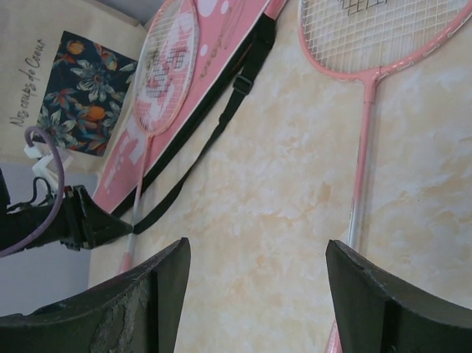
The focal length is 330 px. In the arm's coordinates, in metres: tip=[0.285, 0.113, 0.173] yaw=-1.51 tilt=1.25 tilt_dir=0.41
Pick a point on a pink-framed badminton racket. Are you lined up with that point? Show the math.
Pink-framed badminton racket: pixel (364, 41)
Going straight down, the gripper lands at: (404, 260)
Error right in the image ≈ -0.014 m
Error up in the image ≈ 0.203 m
Image right, in the arm's axes = (cos(yaw), sin(yaw)) = (cos(-1.51), sin(-1.51)) = (0.061, -0.998)
Image up, in the arm's axes = (-sin(yaw), cos(yaw)) = (0.998, 0.061)
Move = error right · image right + error up · image up = -0.014 · (0.061, -0.998) + 0.203 · (0.998, 0.061) = (0.202, 0.026) m
Goal = tip + move = (0.285, 0.113) + (0.202, 0.026) = (0.487, 0.139) m
Length of the move = √(0.202² + 0.026²) = 0.204 m
Lined up (within 0.02 m)? 0.204 ≥ 0.02, so no
